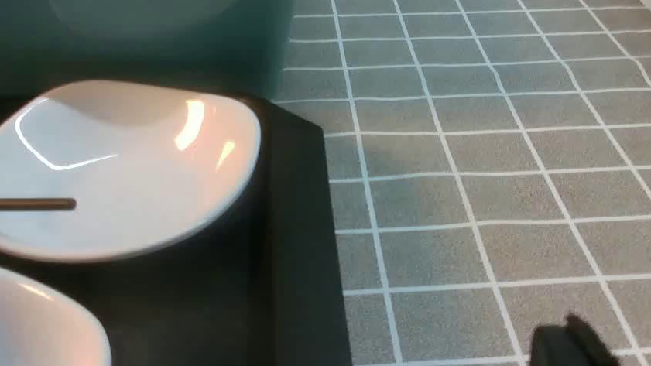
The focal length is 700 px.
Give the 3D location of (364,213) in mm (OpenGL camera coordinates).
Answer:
(19, -15, -346)

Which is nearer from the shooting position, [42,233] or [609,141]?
[42,233]

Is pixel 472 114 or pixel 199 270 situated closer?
pixel 199 270

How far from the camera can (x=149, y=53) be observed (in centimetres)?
38.4

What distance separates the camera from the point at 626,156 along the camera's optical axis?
0.380 meters

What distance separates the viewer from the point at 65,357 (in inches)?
10.06

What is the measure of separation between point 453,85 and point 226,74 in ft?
0.464

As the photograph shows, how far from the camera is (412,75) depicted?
0.452 m

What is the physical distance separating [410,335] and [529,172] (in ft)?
0.423

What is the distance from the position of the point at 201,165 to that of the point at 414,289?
0.127 meters

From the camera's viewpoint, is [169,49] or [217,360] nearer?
[217,360]

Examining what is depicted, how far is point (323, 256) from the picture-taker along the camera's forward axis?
0.282m

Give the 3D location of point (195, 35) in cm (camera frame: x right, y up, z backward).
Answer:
(-6.8, 7.8, -37.8)

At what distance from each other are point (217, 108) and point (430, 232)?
0.127 meters

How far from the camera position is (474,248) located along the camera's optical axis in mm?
324

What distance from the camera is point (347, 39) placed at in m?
0.490

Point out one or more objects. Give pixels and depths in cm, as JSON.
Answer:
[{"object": "tray", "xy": [296, 247], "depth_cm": 28.6}, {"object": "grey table", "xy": [559, 171], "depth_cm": 37.0}]

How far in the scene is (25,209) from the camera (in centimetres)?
32.2
